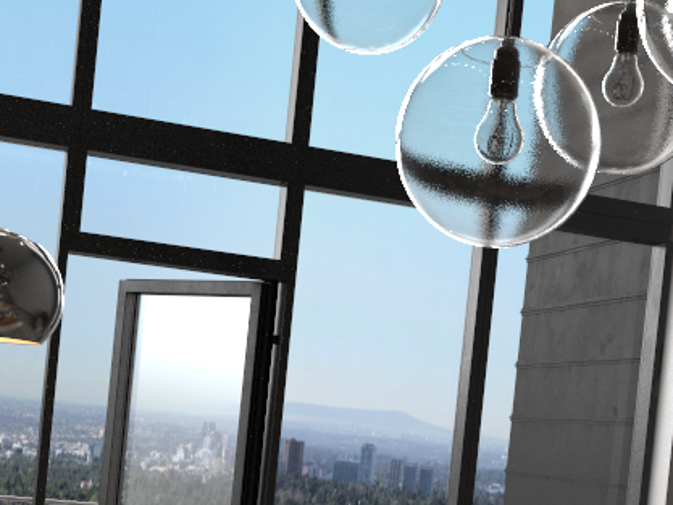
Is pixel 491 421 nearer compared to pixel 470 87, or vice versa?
pixel 470 87

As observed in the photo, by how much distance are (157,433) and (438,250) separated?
143 centimetres

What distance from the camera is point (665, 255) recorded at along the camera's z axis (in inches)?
244

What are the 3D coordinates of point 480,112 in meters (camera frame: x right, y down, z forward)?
(0.16, -0.15, 1.57)

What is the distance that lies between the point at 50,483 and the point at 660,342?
683 inches

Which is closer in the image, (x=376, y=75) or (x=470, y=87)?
(x=470, y=87)

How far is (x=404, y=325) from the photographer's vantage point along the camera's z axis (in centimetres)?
594

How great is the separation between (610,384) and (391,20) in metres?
4.25

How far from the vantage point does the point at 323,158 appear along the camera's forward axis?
19.0ft

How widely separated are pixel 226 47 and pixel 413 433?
173 cm

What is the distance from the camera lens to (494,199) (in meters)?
1.58

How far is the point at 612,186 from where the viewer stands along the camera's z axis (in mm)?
6273

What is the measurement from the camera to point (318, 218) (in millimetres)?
5885

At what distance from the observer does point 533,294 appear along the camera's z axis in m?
6.12

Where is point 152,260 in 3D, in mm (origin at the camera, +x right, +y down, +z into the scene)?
(-709, 39, 5568)

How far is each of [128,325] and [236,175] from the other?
0.96 metres

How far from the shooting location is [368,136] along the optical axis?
598 centimetres

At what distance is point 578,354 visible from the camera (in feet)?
20.2

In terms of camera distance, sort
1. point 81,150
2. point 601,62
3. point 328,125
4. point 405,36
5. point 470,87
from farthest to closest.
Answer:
point 328,125, point 81,150, point 405,36, point 601,62, point 470,87

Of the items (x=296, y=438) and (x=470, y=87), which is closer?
(x=470, y=87)

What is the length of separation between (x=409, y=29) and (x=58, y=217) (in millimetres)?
3580

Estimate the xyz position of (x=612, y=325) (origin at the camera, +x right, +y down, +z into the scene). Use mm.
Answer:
(1217, 317, 6214)

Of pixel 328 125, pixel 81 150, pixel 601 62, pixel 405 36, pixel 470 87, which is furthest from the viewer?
pixel 328 125
